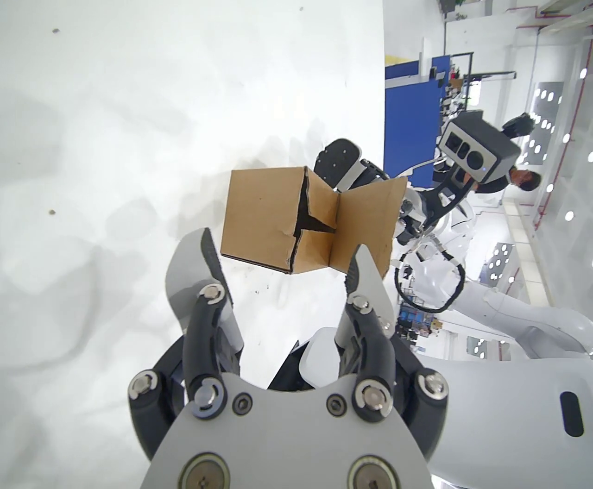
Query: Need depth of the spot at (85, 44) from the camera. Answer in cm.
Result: 10.6 cm
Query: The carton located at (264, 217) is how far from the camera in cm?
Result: 18.2 cm
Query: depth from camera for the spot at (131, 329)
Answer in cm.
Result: 15.5 cm
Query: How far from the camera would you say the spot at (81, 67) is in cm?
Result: 10.8 cm
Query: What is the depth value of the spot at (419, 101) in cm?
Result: 95.0 cm
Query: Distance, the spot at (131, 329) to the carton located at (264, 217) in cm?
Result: 12.8 cm
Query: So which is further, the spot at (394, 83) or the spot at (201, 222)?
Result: the spot at (394, 83)
